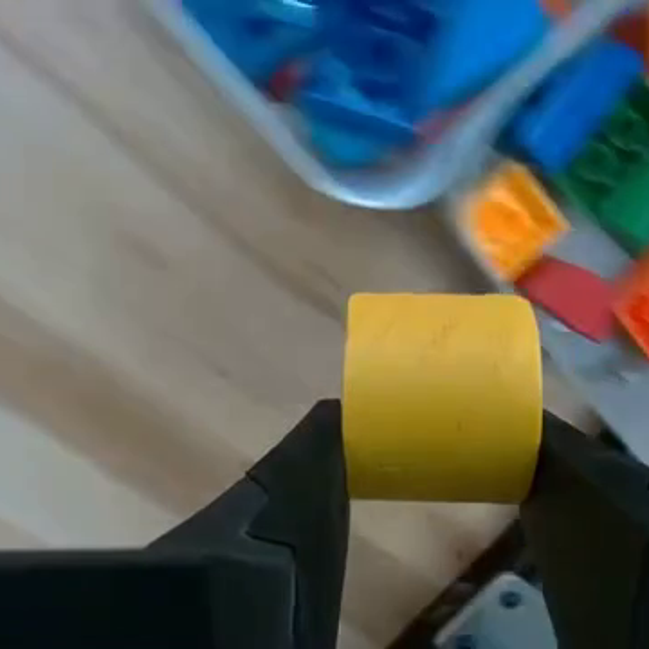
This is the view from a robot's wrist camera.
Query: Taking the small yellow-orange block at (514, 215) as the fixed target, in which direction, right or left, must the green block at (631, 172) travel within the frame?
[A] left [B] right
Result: A
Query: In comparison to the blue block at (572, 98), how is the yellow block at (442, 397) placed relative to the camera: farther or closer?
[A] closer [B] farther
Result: A
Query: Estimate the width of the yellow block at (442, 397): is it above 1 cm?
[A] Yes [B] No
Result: A
